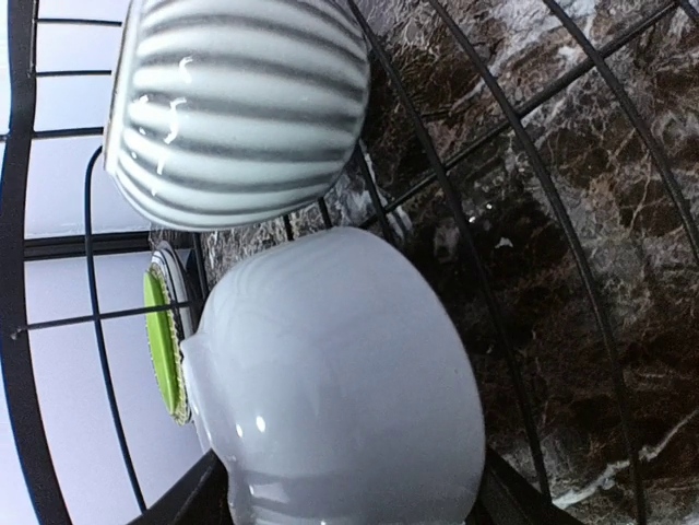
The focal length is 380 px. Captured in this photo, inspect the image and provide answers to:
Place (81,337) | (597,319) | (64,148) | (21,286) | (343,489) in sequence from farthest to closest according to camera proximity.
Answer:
(81,337) → (64,148) → (21,286) → (597,319) → (343,489)

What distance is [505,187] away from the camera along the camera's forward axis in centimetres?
10.7

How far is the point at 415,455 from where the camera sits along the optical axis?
0.065m

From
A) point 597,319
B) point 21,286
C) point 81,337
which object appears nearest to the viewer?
point 597,319

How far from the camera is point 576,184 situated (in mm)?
89

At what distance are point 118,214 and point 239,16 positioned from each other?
62.3 centimetres

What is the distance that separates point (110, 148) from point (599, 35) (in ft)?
0.462

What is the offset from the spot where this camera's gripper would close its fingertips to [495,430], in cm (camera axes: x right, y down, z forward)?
(5.2, 0.4, 2.2)

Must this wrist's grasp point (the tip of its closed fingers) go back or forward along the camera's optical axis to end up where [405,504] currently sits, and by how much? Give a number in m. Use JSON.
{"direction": "back", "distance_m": 0.028}

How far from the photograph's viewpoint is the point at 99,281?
0.573m

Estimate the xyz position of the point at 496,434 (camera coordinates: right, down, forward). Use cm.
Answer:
(5.4, 6.0, 11.4)

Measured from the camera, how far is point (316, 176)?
0.112 meters

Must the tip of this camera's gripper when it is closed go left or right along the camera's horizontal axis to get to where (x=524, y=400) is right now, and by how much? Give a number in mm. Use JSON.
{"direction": "right", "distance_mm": 57}

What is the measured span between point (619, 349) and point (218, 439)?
0.104 m

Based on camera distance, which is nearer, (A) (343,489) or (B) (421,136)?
(A) (343,489)

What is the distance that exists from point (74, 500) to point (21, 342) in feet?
1.521

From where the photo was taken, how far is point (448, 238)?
12.7 cm

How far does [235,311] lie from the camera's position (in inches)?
3.03

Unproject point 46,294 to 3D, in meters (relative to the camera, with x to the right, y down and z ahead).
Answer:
(-0.503, 0.053, 0.503)

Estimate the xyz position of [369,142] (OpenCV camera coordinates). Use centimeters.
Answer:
(1.2, -5.1, 15.3)

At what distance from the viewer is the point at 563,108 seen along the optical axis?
8.8 cm

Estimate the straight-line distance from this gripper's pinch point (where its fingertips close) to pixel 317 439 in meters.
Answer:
0.036

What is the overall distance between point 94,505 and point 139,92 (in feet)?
1.858

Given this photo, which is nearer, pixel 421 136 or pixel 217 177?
pixel 217 177

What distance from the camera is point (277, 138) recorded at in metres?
0.091

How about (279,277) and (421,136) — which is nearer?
(279,277)

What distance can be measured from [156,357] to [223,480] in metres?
0.371
